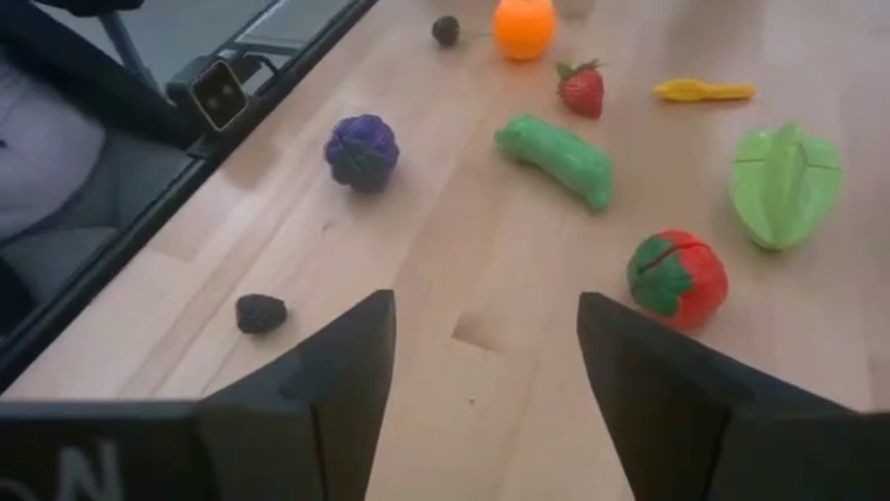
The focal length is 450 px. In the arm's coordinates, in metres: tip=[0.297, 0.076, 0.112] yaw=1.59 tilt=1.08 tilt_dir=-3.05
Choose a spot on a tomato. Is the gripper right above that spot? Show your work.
Tomato: pixel (679, 279)
Where the gripper would land: (500, 471)
Error right in the image ~ 0.087 m
Error up in the image ~ 0.067 m
Image right, in the arm's axes = (cos(yaw), sin(yaw)) = (cos(1.59), sin(1.59)) = (-0.019, 1.000)
Image up, in the arm's axes = (-sin(yaw), cos(yaw)) = (-1.000, -0.019)
Move = error right * image right + error up * image up = 0.087 * (-0.019, 1.000) + 0.067 * (-1.000, -0.019) = (-0.069, 0.086) m
Target = tip + move = (0.297, 0.076) + (-0.069, 0.086) = (0.228, 0.162) m
Length of the move = sqrt((-0.069)**2 + 0.086**2) = 0.110 m
Lined up (within 0.02 m)? 0.110 >= 0.02, so no
